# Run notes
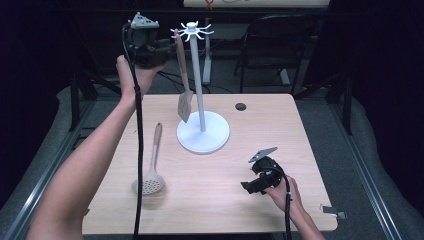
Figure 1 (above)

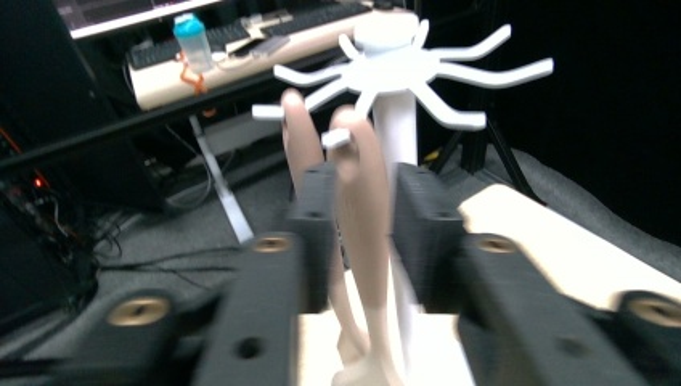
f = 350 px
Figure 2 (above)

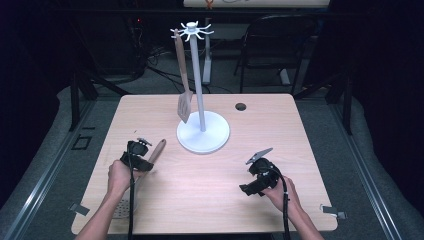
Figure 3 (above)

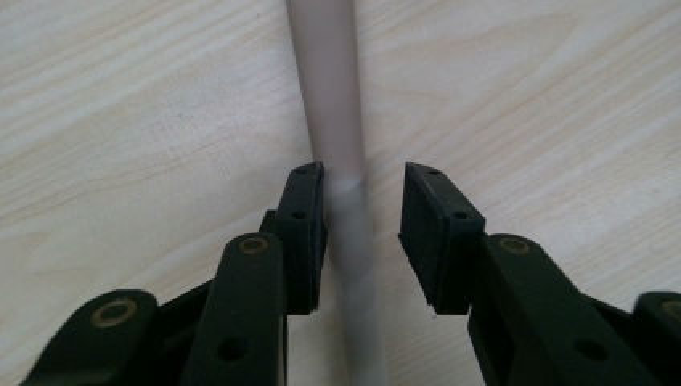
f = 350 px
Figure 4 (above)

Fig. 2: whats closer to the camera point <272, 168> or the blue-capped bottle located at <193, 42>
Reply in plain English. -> Between point <272, 168> and the blue-capped bottle located at <193, 42>, the one more in the foreground is the blue-capped bottle located at <193, 42>.
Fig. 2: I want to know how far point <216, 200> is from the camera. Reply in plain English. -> Seen from the camera, point <216, 200> lies at a depth of 179.9 centimeters.
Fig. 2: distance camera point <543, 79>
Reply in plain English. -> Relative to the camera, point <543, 79> sits at a depth of 135.8 centimeters.
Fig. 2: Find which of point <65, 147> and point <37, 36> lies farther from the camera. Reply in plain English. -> From the camera's viewpoint, the farther of point <65, 147> and point <37, 36> is point <37, 36>.
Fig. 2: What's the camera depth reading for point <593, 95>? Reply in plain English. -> The distance from the camera to point <593, 95> is 121.3 centimeters.
